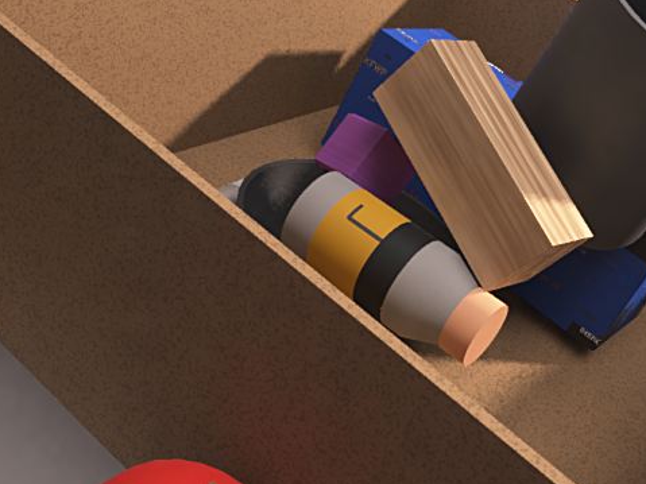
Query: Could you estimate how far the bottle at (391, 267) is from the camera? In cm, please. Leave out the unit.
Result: 43.7
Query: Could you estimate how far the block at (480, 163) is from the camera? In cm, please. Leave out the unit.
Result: 43.3
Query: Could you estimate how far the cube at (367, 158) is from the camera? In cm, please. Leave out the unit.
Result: 48.0
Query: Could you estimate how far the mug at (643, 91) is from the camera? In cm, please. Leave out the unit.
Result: 42.9
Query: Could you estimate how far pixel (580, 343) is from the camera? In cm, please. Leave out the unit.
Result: 57.2
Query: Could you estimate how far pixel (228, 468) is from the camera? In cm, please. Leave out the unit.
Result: 36.3
